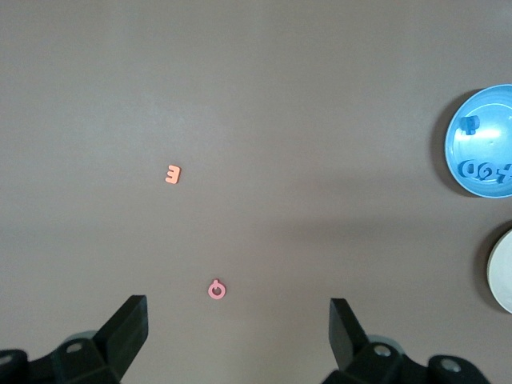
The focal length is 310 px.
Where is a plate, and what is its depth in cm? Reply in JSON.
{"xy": [478, 135], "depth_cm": 56.1}
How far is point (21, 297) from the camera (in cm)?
60.8
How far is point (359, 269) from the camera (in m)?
0.601
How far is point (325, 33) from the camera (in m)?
0.541
